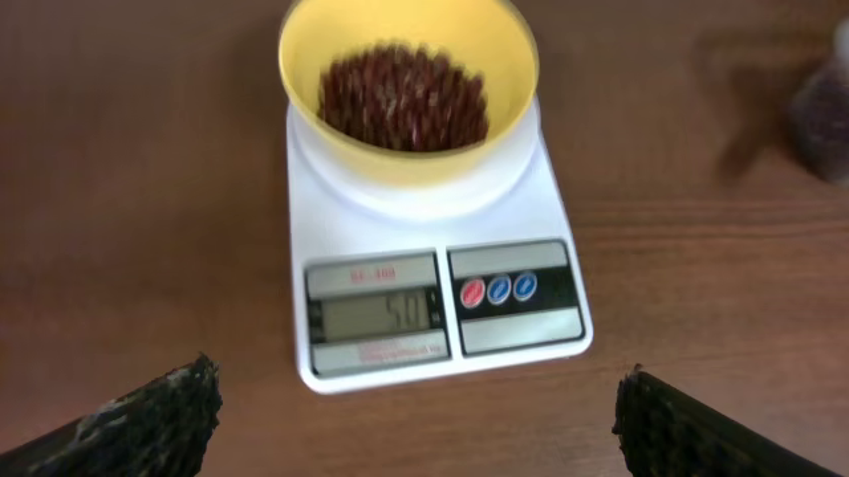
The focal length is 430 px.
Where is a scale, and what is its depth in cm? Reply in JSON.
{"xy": [438, 284], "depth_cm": 22.4}
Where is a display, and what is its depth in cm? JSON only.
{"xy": [388, 313], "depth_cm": 21.7}
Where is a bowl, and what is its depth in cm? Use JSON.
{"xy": [472, 28], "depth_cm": 23.4}
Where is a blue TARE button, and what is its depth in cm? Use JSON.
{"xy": [499, 285], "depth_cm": 22.9}
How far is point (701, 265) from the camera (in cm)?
27.1
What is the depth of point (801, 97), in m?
0.307
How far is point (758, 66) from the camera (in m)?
0.355
